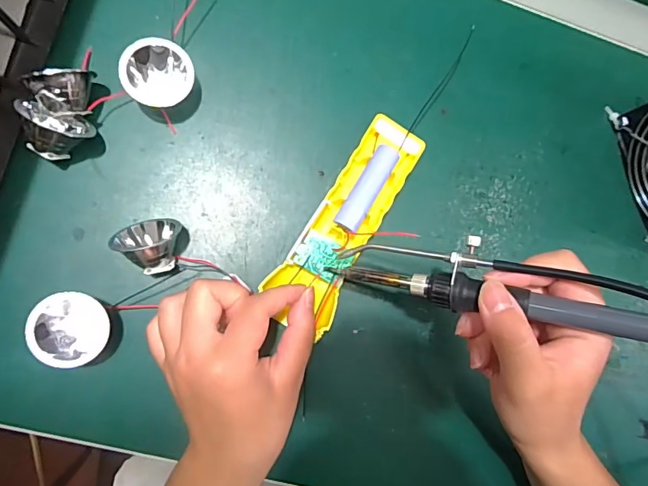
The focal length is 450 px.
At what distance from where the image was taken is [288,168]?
0.331 meters

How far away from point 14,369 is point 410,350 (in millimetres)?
270

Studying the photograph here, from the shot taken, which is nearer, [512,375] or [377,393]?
[512,375]

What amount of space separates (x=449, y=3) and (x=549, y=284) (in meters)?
0.243

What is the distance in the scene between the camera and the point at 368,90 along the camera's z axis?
33.9 cm

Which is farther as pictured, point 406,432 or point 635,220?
point 635,220

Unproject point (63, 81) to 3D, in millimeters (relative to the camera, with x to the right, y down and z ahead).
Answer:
(-161, -100, 281)

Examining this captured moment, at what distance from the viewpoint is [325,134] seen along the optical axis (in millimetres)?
335

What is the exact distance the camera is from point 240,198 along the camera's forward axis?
0.325 m

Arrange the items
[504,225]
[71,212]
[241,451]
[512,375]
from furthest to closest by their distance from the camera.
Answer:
[504,225] → [71,212] → [241,451] → [512,375]

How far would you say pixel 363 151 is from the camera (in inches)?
12.85

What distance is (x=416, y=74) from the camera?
34.6 centimetres

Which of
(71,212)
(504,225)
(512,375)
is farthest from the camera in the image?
(504,225)

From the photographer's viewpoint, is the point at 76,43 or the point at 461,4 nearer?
the point at 76,43

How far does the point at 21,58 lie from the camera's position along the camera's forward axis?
299 millimetres

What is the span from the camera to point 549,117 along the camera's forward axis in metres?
0.360

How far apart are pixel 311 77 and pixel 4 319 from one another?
0.269 m

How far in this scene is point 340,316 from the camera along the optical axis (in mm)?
329

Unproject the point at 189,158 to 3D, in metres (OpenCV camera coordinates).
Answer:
(-0.095, -0.060, 0.321)

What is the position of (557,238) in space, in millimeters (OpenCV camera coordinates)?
(186, -3, 353)

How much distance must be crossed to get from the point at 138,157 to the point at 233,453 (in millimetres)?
205

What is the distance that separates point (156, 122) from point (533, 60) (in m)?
0.298

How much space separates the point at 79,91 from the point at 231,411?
22.3 centimetres
